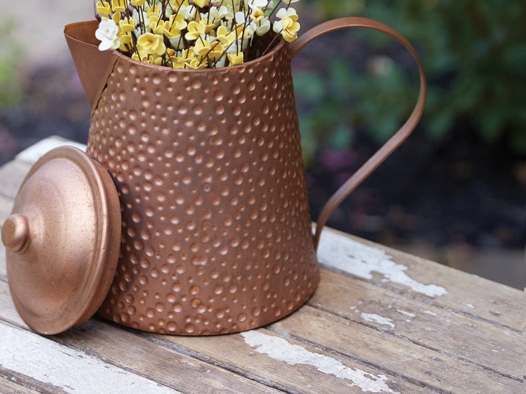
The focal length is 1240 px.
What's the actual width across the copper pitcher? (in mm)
214 millimetres
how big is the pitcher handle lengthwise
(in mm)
179 millimetres
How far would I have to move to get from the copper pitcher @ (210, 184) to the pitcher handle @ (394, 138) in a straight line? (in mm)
157 millimetres
